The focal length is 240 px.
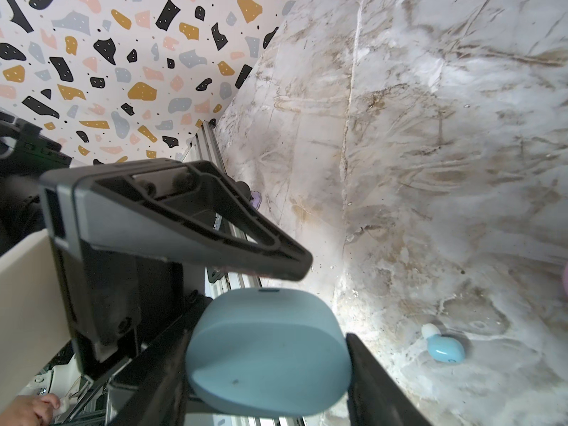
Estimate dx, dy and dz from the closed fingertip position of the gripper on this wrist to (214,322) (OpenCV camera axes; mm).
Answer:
(-16, -14, -13)

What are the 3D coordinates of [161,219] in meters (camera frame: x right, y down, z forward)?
(-0.042, 0.002, 0.080)

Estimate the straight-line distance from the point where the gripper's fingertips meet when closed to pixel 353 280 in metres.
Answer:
0.17

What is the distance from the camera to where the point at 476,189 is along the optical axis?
0.651ft

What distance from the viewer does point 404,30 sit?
0.921 ft

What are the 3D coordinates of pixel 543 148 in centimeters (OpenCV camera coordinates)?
(18.1, -4.2, 18.0)

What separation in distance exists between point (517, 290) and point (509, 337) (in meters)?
0.03

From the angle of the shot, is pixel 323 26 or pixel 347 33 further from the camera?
pixel 323 26

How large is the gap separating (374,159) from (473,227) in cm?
10.7

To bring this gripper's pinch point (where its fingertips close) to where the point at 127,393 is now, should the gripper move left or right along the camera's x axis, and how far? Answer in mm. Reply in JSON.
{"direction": "left", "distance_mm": 62}

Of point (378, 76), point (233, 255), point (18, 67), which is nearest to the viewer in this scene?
point (233, 255)

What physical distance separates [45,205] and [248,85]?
0.49 m

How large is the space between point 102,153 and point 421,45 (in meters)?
0.70

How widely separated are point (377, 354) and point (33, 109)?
0.75m

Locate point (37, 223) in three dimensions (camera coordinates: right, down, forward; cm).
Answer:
(-13.7, 0.6, 12.3)

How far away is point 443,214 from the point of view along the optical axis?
209 millimetres

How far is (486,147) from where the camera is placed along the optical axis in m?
0.20

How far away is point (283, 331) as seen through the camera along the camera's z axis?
0.08 metres

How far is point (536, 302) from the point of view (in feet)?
0.54

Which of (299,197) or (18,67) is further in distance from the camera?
(18,67)

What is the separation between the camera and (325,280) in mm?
265

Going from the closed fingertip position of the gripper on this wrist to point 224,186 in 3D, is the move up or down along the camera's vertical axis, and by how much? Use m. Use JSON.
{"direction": "up", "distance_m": 0.062}

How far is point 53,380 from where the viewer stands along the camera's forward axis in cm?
65.7

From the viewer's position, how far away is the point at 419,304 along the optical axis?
0.20 meters

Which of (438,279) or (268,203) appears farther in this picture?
(268,203)

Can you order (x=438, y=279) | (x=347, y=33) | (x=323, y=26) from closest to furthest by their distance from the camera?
(x=438, y=279)
(x=347, y=33)
(x=323, y=26)

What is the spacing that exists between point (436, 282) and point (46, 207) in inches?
9.73
